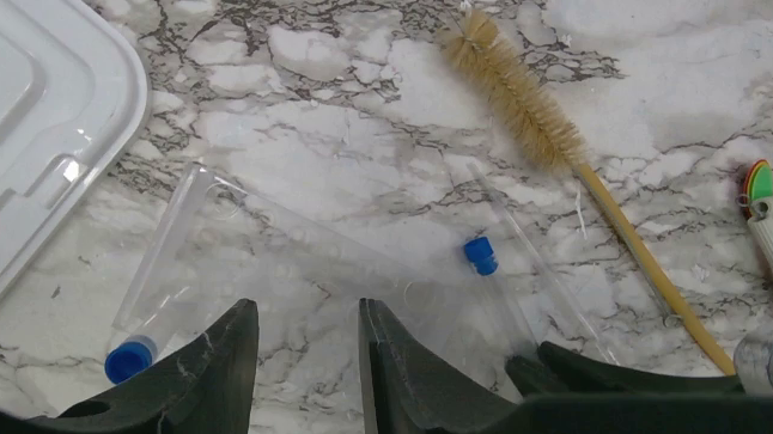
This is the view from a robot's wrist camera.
For the white cylinder at x=762, y=227 to be deleted by the crop, which half of the frame should be trimmed off, right or left? Answer: right
Imagine showing someone this image flipped left-to-right; which object would they see farther left, the white cylinder at x=762, y=227 or the bristle brush at x=481, y=54? Answer: the white cylinder
